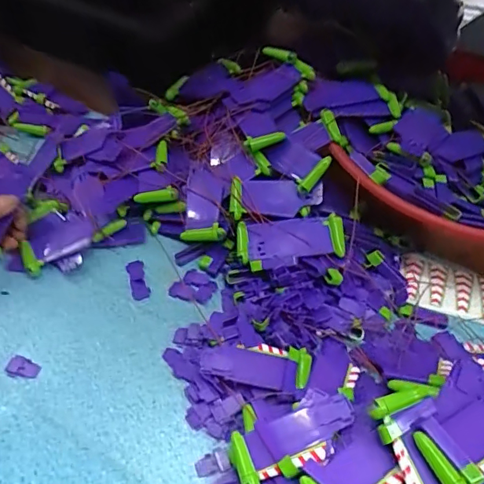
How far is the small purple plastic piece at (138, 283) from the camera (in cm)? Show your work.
Edges: (133, 261), (142, 299)
Physical size ~ 3.9 cm
Apparent size = sqrt((142 - 133)**2 + (299 - 261)**2) = 39 px
Focal length ~ 450 px
Depth = focal length * physical size / apparent size = 450 * 3.9 / 39 = 45.0 cm
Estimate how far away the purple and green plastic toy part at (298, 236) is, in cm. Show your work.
Edges: (236, 245), (345, 236)
Physical size ~ 10.4 cm
Apparent size = sqrt((345 - 236)**2 + (245 - 236)**2) = 109 px
Depth = focal length * physical size / apparent size = 450 * 10.4 / 109 = 42.9 cm
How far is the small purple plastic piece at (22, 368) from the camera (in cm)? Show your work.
Edges: (5, 368), (40, 367)
Physical size ~ 3.1 cm
Apparent size = sqrt((40 - 5)**2 + (368 - 367)**2) = 35 px
Depth = focal length * physical size / apparent size = 450 * 3.1 / 35 = 39.9 cm
